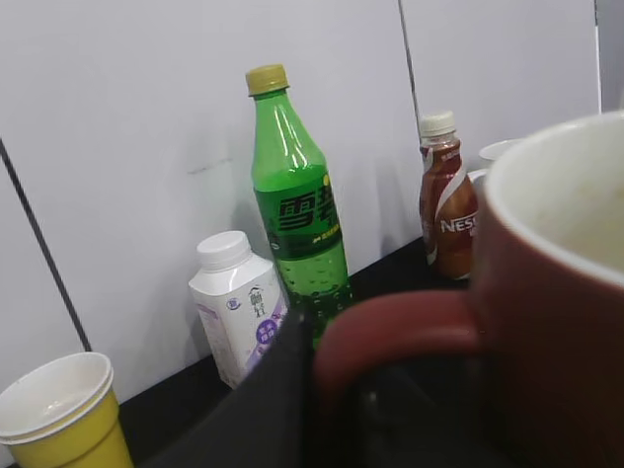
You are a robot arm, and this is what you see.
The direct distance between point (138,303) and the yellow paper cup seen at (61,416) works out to 132 mm.
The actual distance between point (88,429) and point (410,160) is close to 411 mm.
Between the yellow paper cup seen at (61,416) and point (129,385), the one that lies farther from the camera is point (129,385).
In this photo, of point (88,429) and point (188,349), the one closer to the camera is point (88,429).
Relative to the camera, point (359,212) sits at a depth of 522 mm.
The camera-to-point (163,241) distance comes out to 400 mm.
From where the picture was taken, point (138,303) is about 396 mm away.
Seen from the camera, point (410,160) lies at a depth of 554 mm.
